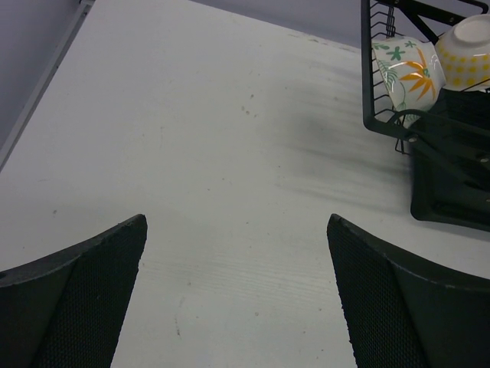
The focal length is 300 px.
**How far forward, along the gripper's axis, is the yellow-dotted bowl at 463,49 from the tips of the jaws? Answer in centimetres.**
32.3 centimetres

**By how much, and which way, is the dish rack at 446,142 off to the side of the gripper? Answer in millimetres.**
Right: 230 millimetres

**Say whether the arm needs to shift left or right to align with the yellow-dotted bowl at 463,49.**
Right

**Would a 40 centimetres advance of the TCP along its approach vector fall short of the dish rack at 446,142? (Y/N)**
N

